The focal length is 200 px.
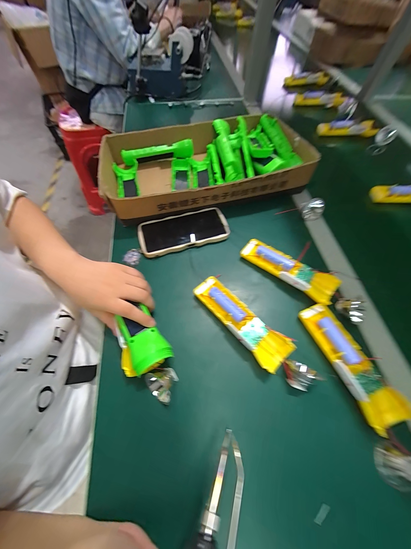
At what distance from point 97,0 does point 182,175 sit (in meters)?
0.814

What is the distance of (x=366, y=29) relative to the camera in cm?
87.2

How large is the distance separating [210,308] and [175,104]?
0.716 m

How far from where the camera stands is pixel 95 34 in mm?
799

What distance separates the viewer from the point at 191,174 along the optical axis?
477mm

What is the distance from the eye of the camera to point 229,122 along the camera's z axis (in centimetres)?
49.2

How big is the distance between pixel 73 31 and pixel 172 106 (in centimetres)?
55.6

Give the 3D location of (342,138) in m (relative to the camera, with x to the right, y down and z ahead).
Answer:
(0.414, -0.410, 0.611)

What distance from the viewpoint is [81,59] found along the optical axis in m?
0.835

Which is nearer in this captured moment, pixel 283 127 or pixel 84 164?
pixel 283 127

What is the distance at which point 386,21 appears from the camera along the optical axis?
82.8cm

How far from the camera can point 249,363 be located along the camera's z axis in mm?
292

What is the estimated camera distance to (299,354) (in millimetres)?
309

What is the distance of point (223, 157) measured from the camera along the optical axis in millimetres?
419

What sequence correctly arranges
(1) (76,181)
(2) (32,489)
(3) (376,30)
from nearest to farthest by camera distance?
(2) (32,489) → (3) (376,30) → (1) (76,181)

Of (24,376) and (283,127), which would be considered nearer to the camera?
(24,376)

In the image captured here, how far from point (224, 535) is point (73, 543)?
13.6cm

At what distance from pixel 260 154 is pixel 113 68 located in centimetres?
103.7

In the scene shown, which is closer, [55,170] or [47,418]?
[47,418]

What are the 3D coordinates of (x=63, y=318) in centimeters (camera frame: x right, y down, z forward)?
(-20.5, 6.3, 29.2)

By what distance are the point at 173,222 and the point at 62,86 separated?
2361 mm

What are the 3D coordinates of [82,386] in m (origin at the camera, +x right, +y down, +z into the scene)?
(-0.188, 0.172, 0.310)

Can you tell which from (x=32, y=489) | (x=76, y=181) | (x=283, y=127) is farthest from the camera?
(x=76, y=181)
